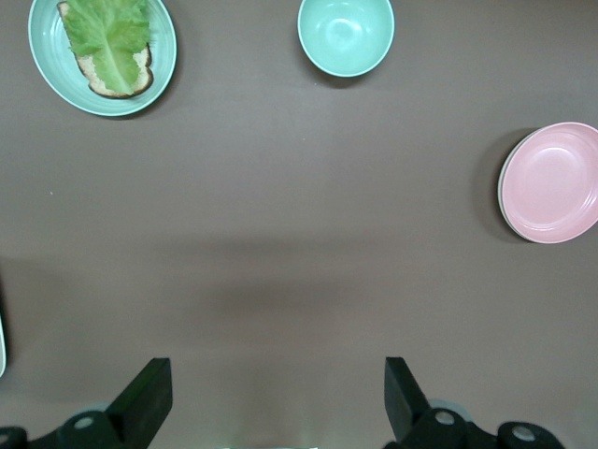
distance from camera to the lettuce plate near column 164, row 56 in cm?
53.0 cm
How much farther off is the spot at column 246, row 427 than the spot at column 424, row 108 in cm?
9.0 cm
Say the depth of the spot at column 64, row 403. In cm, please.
63.5 cm
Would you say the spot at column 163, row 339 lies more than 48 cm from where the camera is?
Yes
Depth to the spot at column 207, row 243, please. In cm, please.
59.5 cm
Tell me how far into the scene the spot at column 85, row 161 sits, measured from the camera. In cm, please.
55.9 cm
